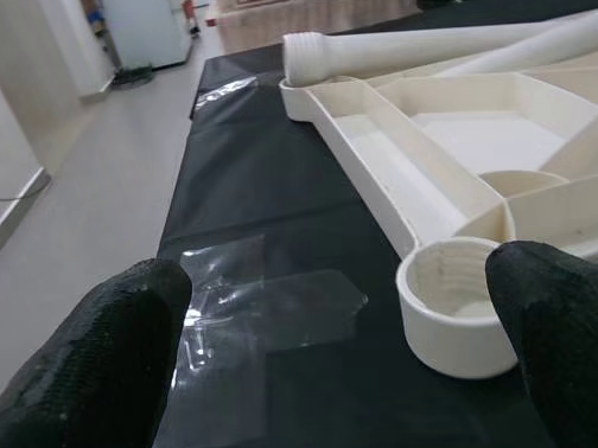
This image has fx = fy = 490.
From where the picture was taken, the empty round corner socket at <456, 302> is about 220mm away.
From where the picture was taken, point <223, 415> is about 210mm away.
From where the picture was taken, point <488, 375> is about 195mm away.
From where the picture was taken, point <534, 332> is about 81mm away.
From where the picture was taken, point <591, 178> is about 223mm away.
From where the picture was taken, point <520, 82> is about 404mm away.
